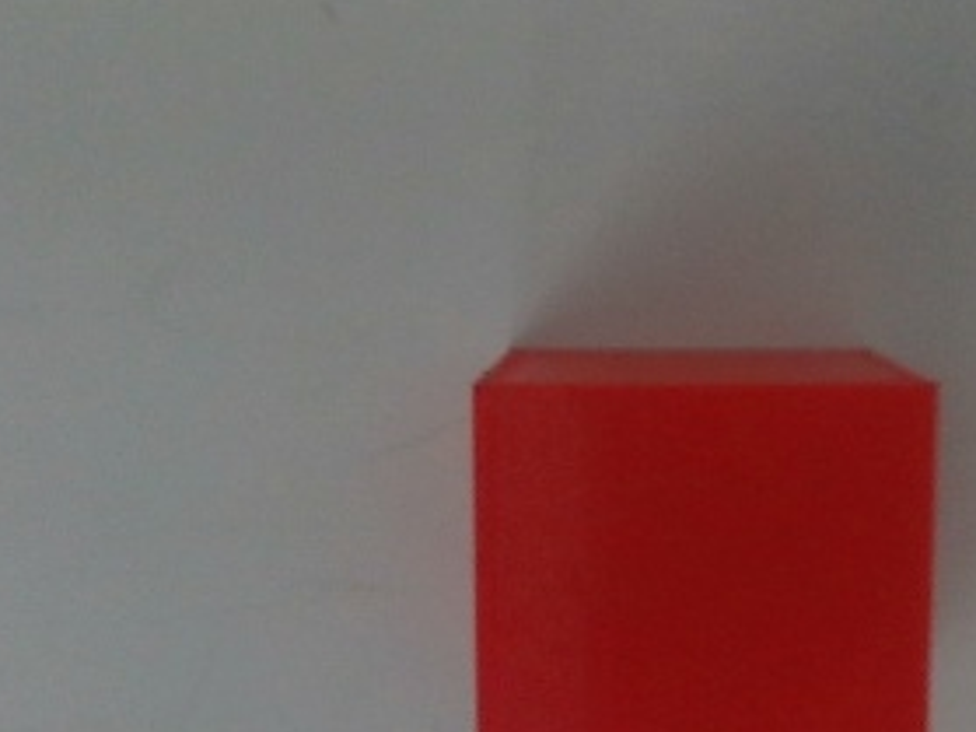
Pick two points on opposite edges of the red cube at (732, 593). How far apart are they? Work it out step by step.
True size ≈ 4.8 cm
Edge pixels: (477, 593), (928, 593)
Size in pixels = 928 - 477 = 451 px
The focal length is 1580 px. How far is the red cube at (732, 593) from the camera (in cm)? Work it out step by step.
Depth = focal length * true size / size in pixels = 1580 * 4.8 / 451 = 16.8 cm
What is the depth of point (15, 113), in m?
0.210
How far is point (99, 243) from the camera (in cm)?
21.3
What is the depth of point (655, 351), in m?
0.208
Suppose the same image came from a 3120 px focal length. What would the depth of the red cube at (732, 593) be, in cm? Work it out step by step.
Depth = focal length * true size / size in pixels = 3120 * 4.8 / 451 = 33.2 cm
